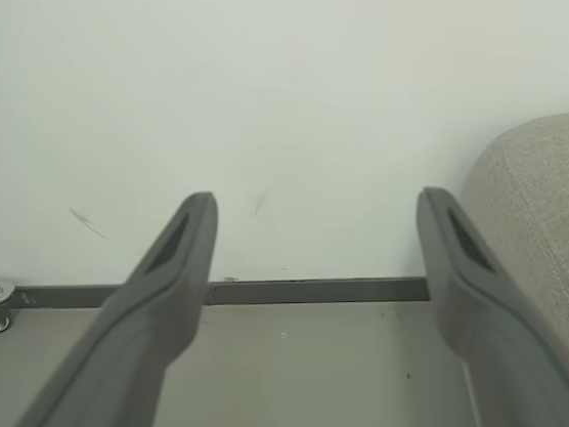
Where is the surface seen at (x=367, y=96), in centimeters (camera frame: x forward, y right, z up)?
(57.0, 9.5, 13.3)

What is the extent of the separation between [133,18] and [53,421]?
554mm

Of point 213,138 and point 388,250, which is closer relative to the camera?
point 213,138

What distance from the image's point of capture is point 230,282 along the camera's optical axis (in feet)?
2.563

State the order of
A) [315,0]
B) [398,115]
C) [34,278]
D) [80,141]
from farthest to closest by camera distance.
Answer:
[34,278] → [80,141] → [398,115] → [315,0]

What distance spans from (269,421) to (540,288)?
1.353ft

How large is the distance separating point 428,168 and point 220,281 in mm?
354

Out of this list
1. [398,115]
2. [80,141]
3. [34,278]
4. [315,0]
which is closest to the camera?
[315,0]

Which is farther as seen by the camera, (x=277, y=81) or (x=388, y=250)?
(x=388, y=250)

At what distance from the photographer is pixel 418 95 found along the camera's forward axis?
22.16 inches

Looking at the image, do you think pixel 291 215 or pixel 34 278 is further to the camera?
pixel 34 278

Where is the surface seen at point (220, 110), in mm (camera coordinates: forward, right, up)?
(603, -76, 124)

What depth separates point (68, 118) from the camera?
634 millimetres

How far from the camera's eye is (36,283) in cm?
82.8

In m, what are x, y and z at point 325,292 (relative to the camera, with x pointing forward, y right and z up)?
(0.769, 0.062, -0.117)

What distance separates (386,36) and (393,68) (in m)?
0.037

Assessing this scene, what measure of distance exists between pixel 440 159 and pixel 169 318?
570mm

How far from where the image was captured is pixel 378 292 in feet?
2.482

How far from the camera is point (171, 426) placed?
0.656m

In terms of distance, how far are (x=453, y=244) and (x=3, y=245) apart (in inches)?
32.84

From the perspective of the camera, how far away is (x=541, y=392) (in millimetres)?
65

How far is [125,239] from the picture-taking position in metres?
0.752

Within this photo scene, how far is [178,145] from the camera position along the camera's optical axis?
642 mm
